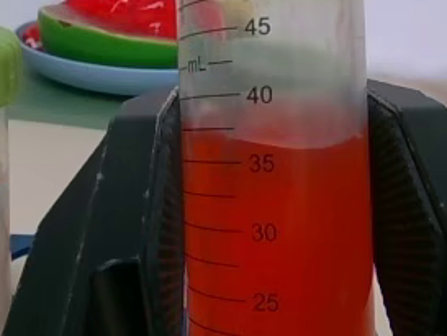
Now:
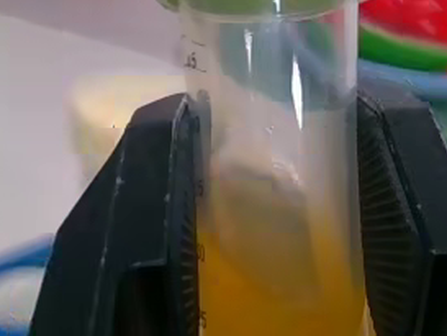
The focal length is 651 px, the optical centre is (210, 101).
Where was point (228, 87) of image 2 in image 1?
moved
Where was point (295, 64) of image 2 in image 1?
moved
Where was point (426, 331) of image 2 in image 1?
on the gripper
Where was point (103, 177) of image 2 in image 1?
on the gripper
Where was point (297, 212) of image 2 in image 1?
moved
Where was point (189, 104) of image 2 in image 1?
on the gripper
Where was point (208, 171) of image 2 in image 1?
moved
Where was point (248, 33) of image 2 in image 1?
moved
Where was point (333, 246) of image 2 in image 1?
moved
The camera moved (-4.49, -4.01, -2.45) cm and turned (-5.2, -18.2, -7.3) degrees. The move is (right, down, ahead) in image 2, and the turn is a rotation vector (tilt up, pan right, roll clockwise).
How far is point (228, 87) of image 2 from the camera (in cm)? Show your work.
In image 1: it moved, so can't triangulate
Depth ≈ 8.9 cm
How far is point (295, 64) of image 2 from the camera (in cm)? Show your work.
In image 1: it moved, so can't triangulate
Depth ≈ 8.7 cm
